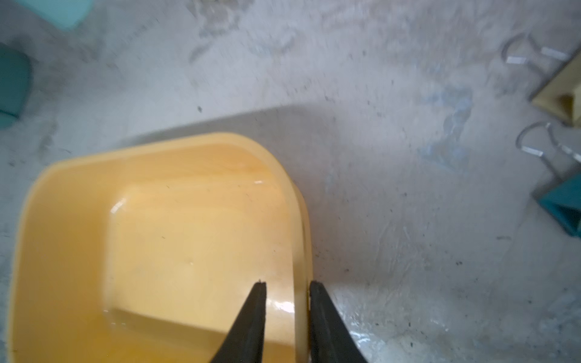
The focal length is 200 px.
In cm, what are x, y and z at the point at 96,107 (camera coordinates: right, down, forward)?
(-24.3, -8.6, 26.0)

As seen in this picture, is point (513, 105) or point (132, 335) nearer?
point (513, 105)

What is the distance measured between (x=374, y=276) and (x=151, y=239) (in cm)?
21.0

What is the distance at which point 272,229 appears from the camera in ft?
0.56

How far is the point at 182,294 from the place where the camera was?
0.621 ft

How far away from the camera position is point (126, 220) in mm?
221

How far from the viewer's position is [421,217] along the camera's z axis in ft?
0.47

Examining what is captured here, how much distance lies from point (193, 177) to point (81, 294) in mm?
156

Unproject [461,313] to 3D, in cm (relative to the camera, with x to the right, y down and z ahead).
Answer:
(11.1, 7.9, 12.9)

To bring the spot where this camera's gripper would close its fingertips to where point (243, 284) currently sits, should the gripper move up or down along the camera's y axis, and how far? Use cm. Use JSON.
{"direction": "down", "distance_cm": 3.2}

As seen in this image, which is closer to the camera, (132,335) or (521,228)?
(521,228)

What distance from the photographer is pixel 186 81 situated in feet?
0.72

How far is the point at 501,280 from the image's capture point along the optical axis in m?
0.12

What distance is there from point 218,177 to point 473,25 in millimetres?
226

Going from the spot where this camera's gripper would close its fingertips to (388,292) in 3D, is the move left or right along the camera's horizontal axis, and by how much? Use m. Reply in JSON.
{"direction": "right", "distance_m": 0.070}

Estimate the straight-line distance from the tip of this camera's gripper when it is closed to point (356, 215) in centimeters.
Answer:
8.3

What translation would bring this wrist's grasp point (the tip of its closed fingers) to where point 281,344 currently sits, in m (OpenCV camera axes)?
(-0.005, 0.067, 0.062)

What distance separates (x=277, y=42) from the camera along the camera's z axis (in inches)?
7.56

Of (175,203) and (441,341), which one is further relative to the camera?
(175,203)

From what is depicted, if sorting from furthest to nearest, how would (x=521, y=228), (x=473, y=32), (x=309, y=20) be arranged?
(x=309, y=20) > (x=473, y=32) > (x=521, y=228)

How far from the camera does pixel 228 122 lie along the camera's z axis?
19.8cm

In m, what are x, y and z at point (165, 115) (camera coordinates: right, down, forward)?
(-0.133, -0.066, 0.223)

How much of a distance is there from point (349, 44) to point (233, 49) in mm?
114

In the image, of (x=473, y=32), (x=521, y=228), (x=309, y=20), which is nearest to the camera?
(x=521, y=228)

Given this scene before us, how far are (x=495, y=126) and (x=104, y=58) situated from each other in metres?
0.42

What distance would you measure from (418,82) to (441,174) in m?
0.07

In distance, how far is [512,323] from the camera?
12.1 centimetres
